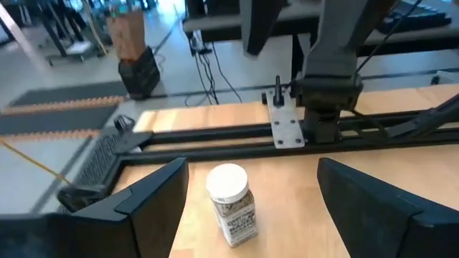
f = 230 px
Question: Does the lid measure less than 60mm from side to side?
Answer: Yes

